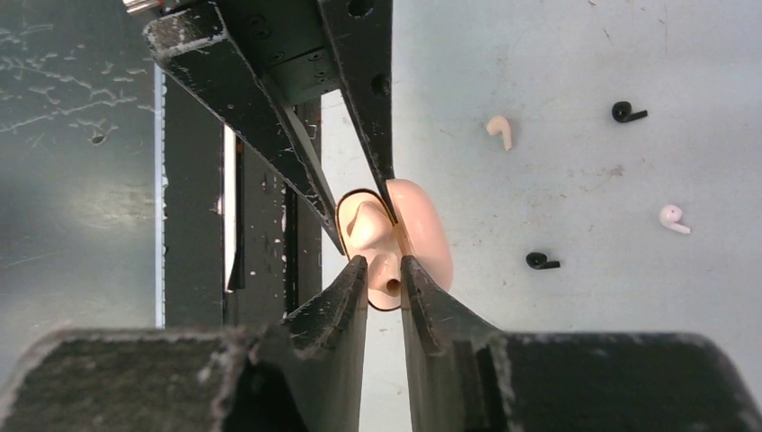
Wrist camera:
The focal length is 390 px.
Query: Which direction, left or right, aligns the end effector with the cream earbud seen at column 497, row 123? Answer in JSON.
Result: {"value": "right"}
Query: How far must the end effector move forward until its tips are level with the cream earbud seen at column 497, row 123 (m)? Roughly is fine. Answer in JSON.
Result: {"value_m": 0.20}
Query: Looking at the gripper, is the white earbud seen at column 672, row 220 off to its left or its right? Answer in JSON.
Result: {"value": "right"}
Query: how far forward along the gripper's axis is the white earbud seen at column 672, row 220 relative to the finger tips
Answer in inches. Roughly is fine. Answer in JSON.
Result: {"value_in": 5}
